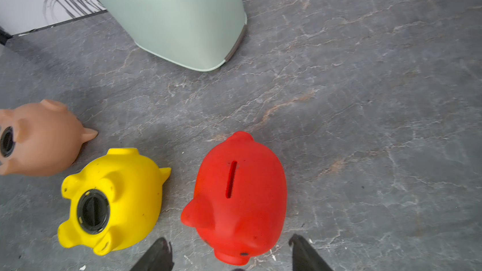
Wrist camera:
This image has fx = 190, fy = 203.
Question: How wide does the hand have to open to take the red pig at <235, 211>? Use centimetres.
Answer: Around 10.3 cm across.

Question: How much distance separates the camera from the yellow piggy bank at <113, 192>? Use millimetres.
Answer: It's about 203 mm away.

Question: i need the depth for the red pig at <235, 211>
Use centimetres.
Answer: Depth: 16.6 cm.

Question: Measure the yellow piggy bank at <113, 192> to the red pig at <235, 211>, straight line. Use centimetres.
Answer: Just about 13.3 cm.

